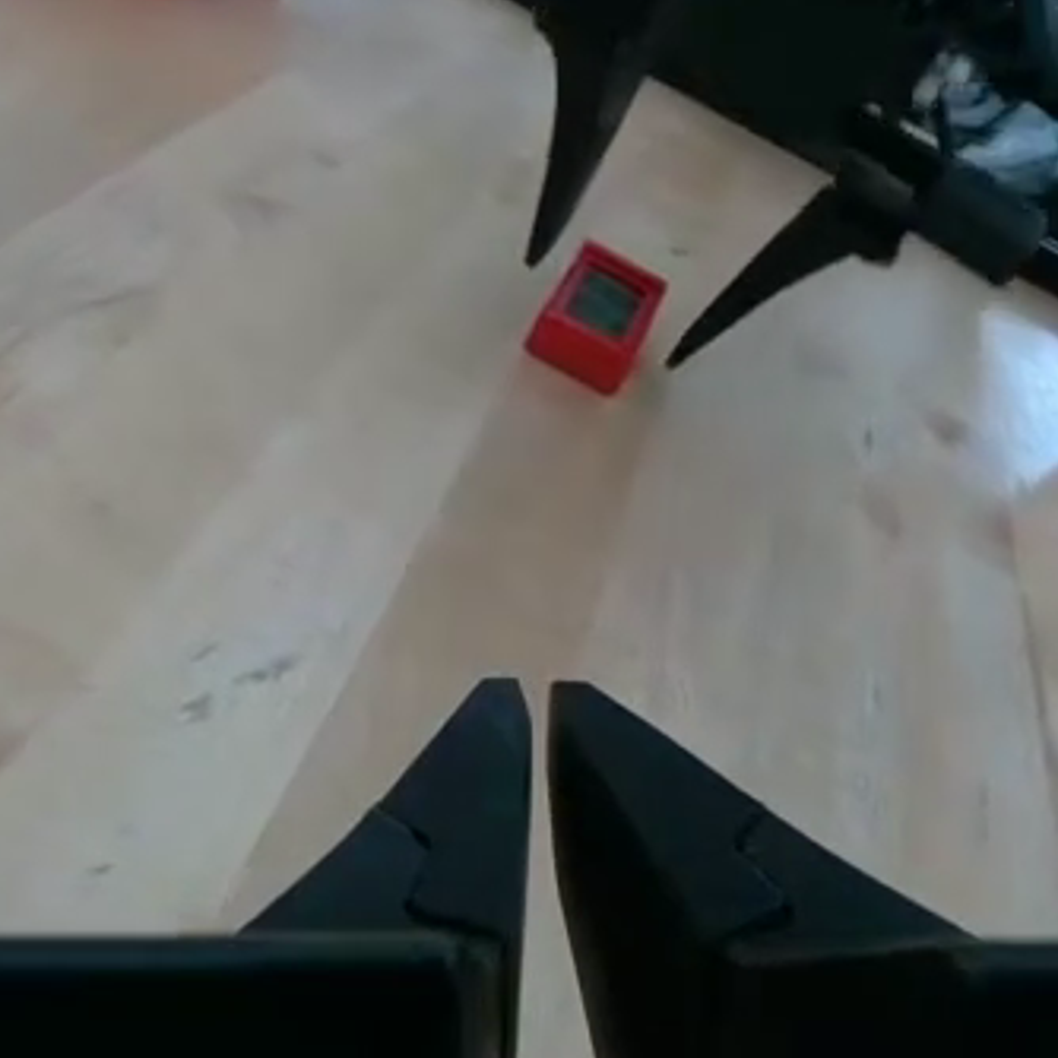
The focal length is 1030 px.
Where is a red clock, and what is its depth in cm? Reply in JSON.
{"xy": [590, 334], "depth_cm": 32.9}
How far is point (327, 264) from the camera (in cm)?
32.9
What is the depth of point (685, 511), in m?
0.309
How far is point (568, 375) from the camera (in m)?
0.336
